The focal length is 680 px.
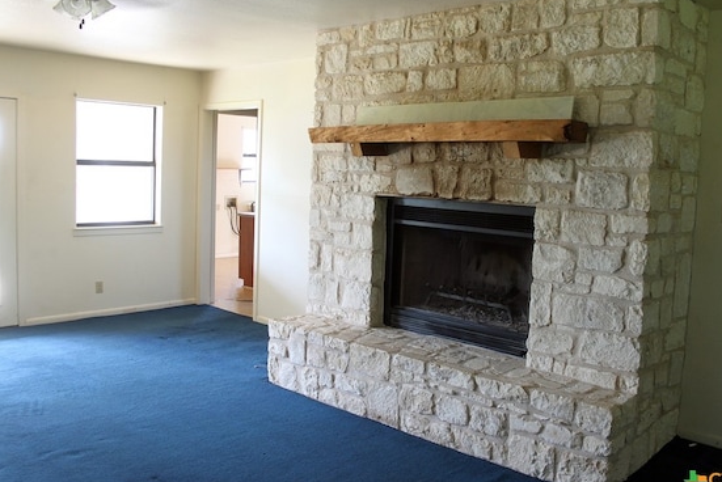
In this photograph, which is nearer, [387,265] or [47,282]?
[387,265]

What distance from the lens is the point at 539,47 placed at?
3.54m

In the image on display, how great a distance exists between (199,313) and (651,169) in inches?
182

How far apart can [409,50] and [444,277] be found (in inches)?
56.1

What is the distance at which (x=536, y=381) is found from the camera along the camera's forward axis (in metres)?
3.40

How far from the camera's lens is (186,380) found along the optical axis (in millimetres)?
4603

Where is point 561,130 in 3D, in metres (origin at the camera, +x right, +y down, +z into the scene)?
(0.96, -0.53, 3.20)

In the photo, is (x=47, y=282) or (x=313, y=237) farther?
(x=47, y=282)

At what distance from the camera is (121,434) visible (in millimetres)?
3687

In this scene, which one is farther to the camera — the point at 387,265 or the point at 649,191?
the point at 387,265

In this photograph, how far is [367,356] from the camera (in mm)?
3998

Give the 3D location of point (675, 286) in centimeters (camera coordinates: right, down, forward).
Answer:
(169, 24, 360)

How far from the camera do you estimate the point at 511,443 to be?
134 inches

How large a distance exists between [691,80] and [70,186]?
16.6 feet

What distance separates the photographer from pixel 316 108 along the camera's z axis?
4.69 metres

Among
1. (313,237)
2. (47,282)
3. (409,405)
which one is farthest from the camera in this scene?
(47,282)

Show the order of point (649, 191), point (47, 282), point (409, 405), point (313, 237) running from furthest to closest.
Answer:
point (47, 282), point (313, 237), point (409, 405), point (649, 191)

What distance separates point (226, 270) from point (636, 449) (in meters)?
6.80

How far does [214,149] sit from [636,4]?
467cm

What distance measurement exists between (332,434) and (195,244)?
3.67 metres

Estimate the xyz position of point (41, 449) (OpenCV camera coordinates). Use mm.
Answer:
(-1603, 1048, 3458)

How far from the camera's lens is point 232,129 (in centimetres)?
1002

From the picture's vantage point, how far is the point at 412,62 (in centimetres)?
410
